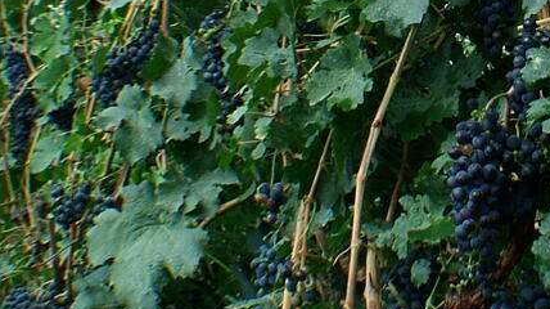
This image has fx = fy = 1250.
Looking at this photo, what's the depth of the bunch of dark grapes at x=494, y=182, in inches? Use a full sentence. The bunch of dark grapes at x=494, y=182 lies at roughly 46.1 inches from the camera.
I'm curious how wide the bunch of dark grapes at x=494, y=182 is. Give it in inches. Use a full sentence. Measured across, the bunch of dark grapes at x=494, y=182 comes to 3.7 inches.
